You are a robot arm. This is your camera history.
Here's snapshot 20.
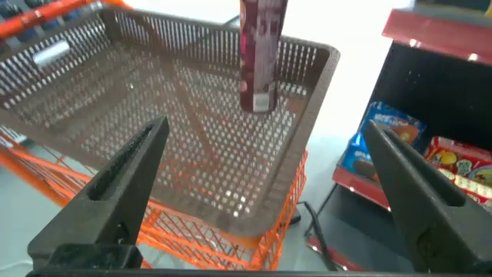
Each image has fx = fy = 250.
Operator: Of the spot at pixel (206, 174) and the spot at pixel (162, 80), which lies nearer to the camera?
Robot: spot at pixel (206, 174)
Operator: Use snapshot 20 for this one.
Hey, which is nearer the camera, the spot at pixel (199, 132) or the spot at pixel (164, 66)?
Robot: spot at pixel (199, 132)
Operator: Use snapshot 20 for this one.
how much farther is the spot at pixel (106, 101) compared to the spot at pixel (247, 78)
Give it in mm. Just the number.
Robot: 114
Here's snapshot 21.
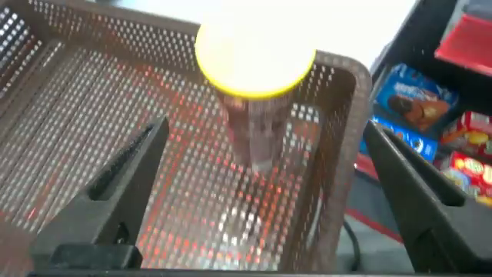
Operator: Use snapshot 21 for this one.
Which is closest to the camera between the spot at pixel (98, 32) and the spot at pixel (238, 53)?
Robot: spot at pixel (238, 53)
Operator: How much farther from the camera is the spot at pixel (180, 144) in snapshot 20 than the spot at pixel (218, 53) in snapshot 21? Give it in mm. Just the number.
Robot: 268
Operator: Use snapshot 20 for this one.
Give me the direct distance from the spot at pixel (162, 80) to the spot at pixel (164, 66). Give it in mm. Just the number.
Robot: 45
